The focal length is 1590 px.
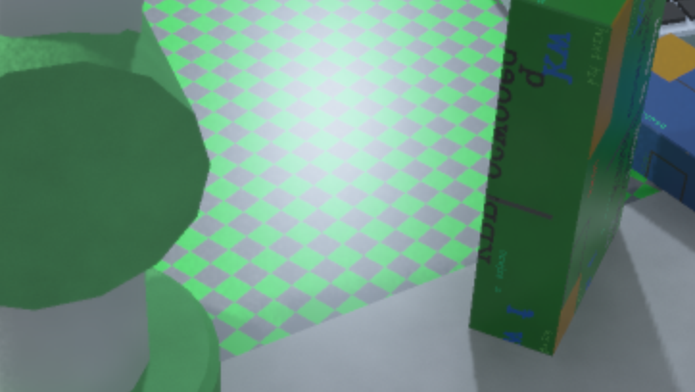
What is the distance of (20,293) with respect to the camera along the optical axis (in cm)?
51.8

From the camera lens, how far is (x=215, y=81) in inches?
31.84

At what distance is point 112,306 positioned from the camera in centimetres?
56.4

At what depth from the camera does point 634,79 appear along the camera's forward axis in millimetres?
642

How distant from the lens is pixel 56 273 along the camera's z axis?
51.9cm

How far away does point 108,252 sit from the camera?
1.708 ft

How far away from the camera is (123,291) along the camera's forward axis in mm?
565

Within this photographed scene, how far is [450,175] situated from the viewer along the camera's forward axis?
2.494 feet
